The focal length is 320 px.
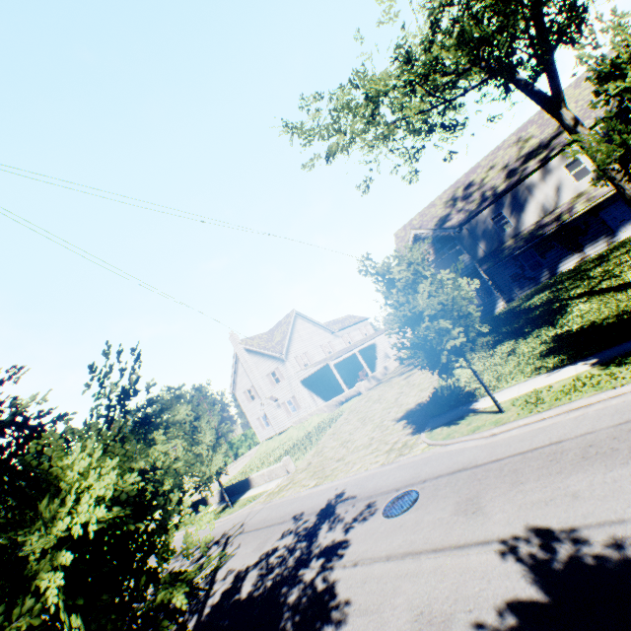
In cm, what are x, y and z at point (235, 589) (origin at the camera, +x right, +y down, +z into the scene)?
(-234, 797, 919)

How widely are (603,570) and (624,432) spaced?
3258mm

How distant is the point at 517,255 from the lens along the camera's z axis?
904 inches

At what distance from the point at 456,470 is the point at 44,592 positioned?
851cm

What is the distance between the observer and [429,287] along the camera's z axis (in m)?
9.63

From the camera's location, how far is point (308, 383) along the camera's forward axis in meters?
33.6

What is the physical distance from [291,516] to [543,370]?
10783 mm

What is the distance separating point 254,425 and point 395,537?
3323 cm

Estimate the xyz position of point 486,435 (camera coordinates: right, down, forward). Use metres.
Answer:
(4.93, 3.46, 9.10)

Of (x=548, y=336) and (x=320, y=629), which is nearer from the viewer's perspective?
(x=320, y=629)

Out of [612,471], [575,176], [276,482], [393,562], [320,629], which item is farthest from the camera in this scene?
[575,176]

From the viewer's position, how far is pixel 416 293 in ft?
33.2

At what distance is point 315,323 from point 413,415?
25635 mm

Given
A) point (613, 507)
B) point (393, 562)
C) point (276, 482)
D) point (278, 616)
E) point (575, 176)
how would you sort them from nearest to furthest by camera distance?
point (613, 507) < point (393, 562) < point (278, 616) < point (276, 482) < point (575, 176)

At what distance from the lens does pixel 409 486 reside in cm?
891

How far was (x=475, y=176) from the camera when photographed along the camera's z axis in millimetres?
26625

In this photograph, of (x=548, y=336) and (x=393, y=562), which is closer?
(x=393, y=562)

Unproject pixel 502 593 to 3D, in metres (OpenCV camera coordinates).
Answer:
(2.61, 3.88, 4.41)

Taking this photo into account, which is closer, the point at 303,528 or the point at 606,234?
the point at 303,528

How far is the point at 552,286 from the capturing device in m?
19.7

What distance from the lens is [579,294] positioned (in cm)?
1507

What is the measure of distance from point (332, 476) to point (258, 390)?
22.9 m

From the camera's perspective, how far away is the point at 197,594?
9.65ft
